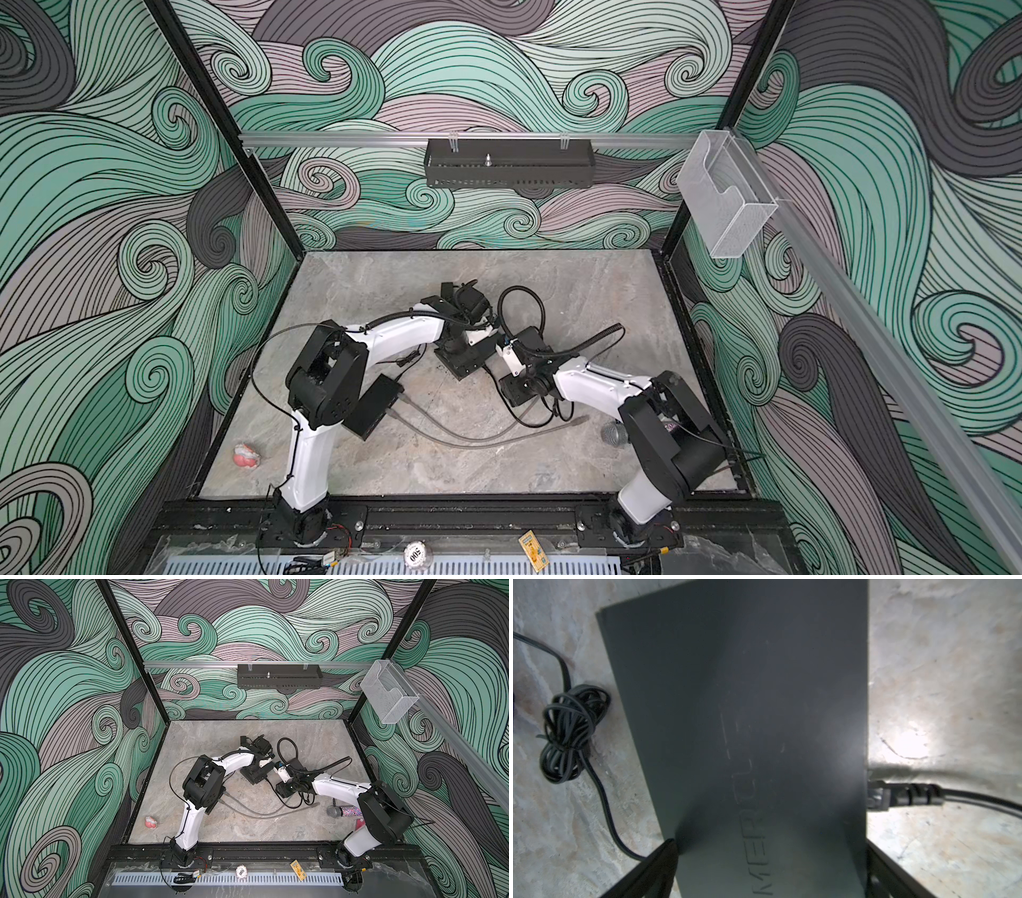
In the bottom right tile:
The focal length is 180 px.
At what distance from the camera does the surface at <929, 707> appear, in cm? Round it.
8 cm.
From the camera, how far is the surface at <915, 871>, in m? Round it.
Looks like 0.10 m.
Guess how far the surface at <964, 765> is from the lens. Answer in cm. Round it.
About 8 cm.
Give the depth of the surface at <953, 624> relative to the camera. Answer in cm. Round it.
Looks like 7 cm.
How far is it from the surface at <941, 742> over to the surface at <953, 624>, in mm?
Straight line: 46 mm.
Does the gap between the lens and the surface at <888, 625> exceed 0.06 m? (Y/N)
Y
